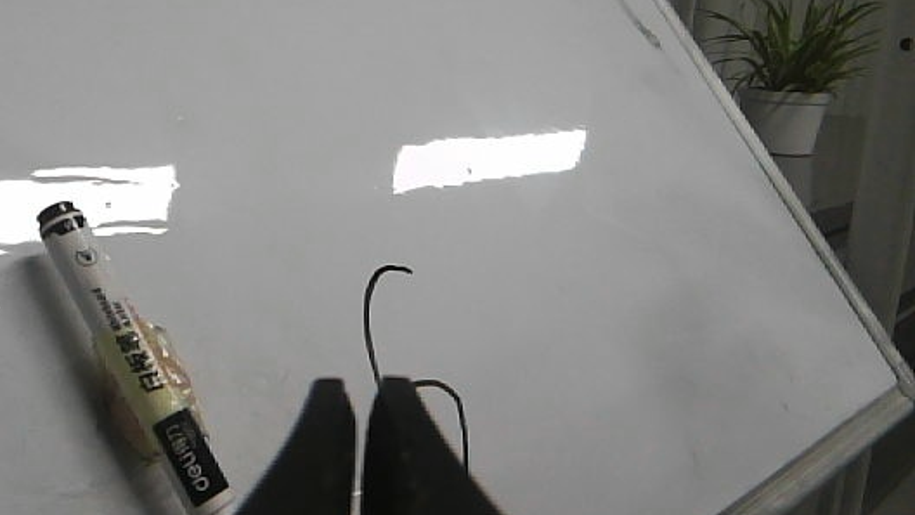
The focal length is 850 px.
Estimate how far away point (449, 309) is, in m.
0.395
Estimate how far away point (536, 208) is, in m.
0.473
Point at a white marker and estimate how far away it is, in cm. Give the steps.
Location: (146, 373)
Endpoints: (112, 377), (171, 352)
Apparent size = √((171 − 112)² + (377 − 352)²) = 64 px
True size ≈ 2.1 cm
Depth = focal length × true size ÷ apparent size = 850 × 2.1 ÷ 64 = 27.9 cm
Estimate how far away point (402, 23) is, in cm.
49.1
